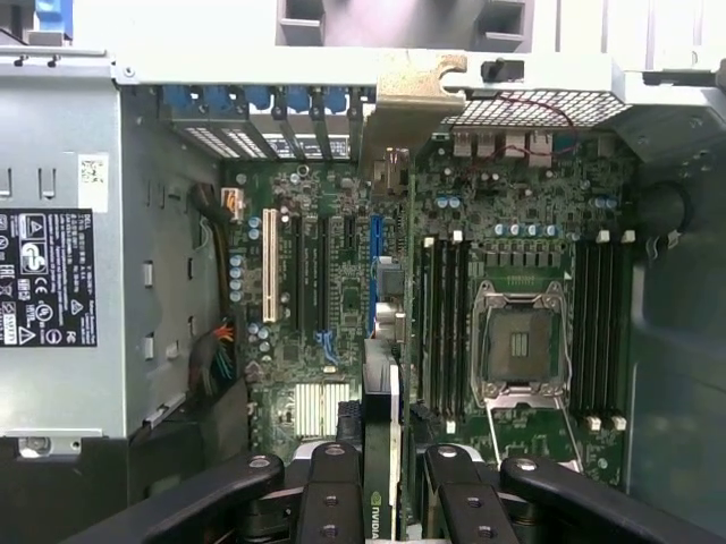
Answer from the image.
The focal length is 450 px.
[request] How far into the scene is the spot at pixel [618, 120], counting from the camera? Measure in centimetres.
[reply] Approximately 29.1 cm.
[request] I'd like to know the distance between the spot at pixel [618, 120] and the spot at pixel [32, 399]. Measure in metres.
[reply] Approximately 0.371 m.
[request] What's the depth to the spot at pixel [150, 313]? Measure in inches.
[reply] Approximately 9.3 in.
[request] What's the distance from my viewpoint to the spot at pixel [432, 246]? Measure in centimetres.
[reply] Approximately 33.0 cm.
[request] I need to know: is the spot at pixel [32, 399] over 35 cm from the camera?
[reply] Nope.
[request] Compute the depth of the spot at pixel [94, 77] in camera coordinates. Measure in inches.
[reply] Approximately 7.8 in.
